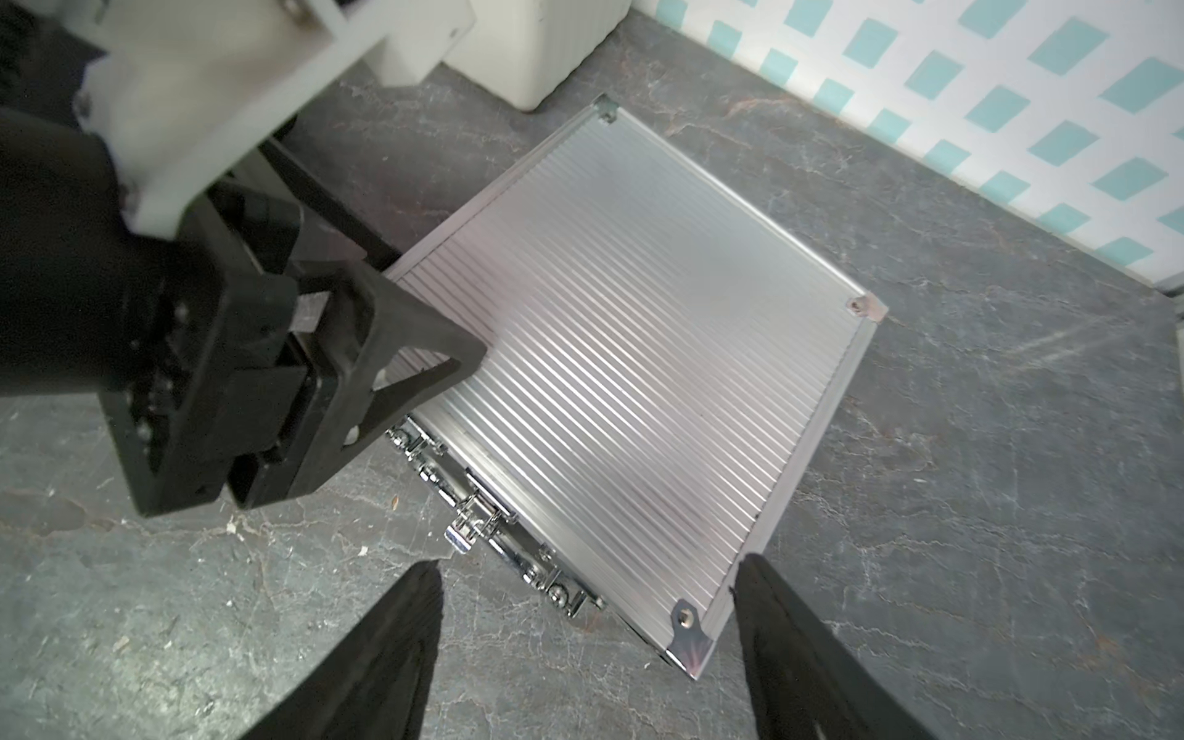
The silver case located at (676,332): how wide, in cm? 21.1cm.
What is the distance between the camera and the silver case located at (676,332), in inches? 8.4in.
